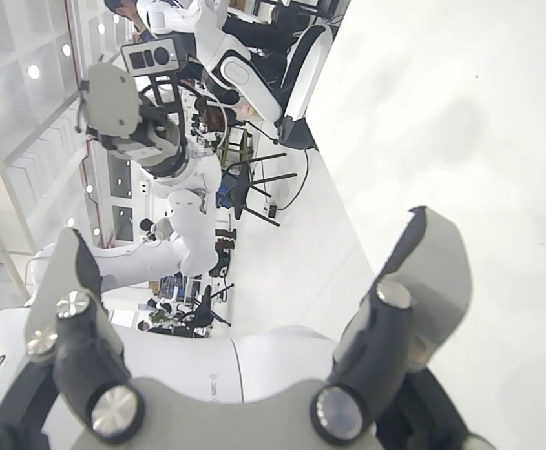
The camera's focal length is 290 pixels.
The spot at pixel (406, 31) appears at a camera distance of 12.6 in.
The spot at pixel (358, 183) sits 15.2 in from the camera.
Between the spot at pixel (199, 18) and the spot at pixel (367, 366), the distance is 62.1 in.
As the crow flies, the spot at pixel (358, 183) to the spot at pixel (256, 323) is 110.4 in.
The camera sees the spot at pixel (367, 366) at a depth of 2.8 in.
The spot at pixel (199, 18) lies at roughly 49.0 in from the camera.
